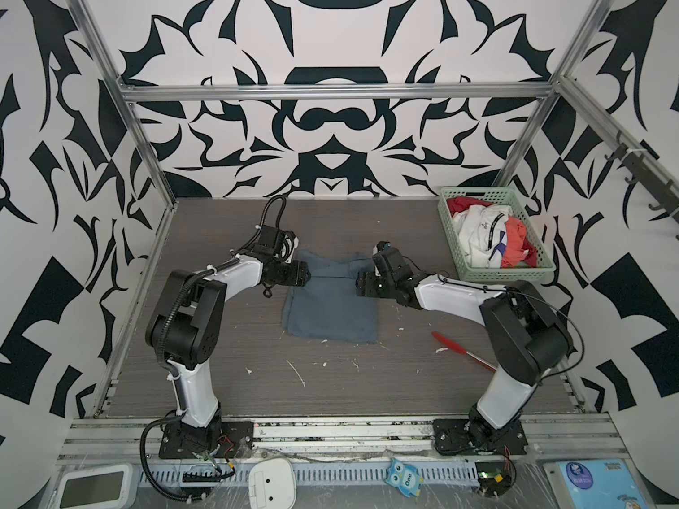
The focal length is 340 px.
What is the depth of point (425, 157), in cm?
116.3
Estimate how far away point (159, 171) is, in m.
1.168
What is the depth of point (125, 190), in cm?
100.7
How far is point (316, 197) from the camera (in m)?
1.280
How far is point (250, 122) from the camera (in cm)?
105.4
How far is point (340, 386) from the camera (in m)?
0.831
